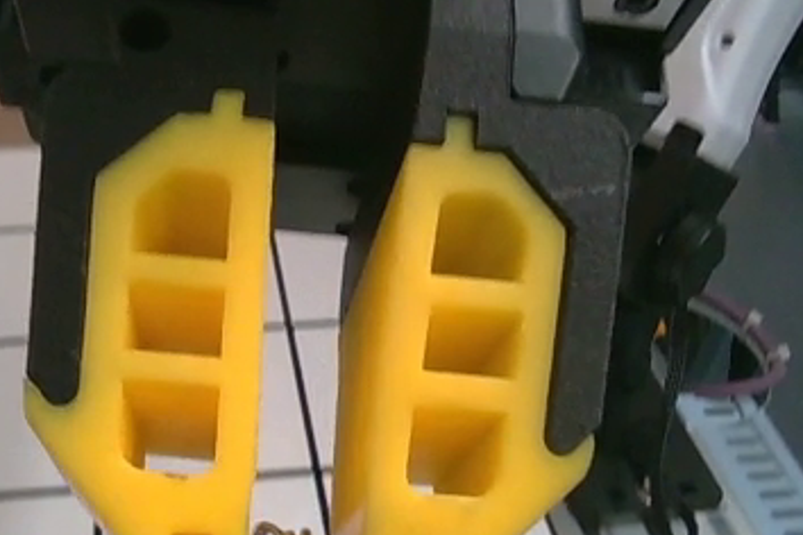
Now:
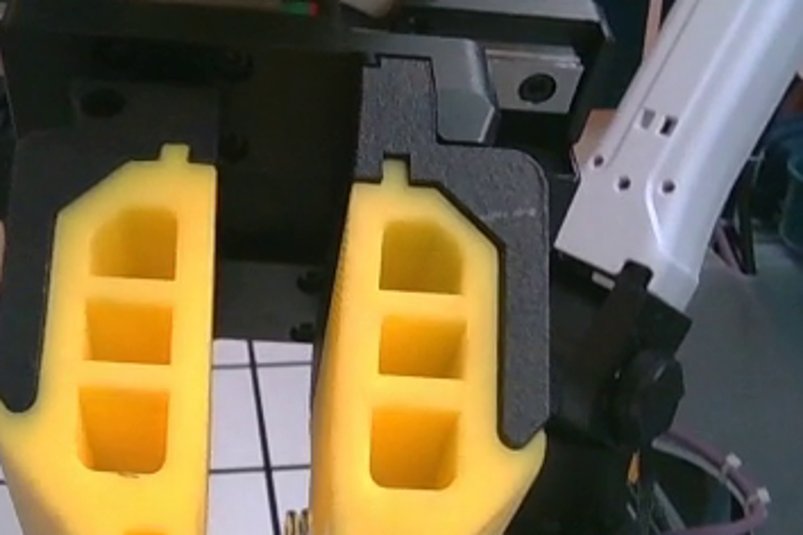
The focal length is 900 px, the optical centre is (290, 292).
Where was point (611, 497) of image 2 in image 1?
[635, 357]
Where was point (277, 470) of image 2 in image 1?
[299, 327]
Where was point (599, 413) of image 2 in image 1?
[640, 276]
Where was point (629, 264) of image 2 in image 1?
[680, 125]
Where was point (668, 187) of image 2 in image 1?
[727, 39]
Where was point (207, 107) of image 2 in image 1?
moved
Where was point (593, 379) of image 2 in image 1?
[636, 242]
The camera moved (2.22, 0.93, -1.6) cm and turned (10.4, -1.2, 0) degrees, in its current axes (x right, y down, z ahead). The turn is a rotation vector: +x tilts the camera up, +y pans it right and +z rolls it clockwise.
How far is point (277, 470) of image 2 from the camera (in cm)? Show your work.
In image 1: (299, 327)
Lens distortion: small
Without the rotation = (299, 327) rotated by (-10.4, 1.2, 0) degrees = (318, 494)
Shift in x = 318 − 277 = 41 px
Pixels from centre = 318 − 290 = 28 px
Depth = (focal length × move right − pixels from centre × move ahead) / shift = (900 × 2.22 − 28 × (-1.6)) / 41 = (1998 − (-44.8)) / 41 = 2042.8 / 41 = 49.8 cm
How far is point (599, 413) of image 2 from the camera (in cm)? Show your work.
In image 1: (640, 276)
Lens distortion: small
Without the rotation = (640, 276) rotated by (-10.4, 1.2, 0) degrees = (667, 441)
Shift in x = 667 − 599 = 68 px
Pixels from centre = 667 − 290 = 377 px
Depth = (focal length × move right − pixels from centre × move ahead) / shift = (900 × 2.22 − 377 × (-1.6)) / 68 = (1998 − (-603.2)) / 68 = 2601.2 / 68 = 38.3 cm
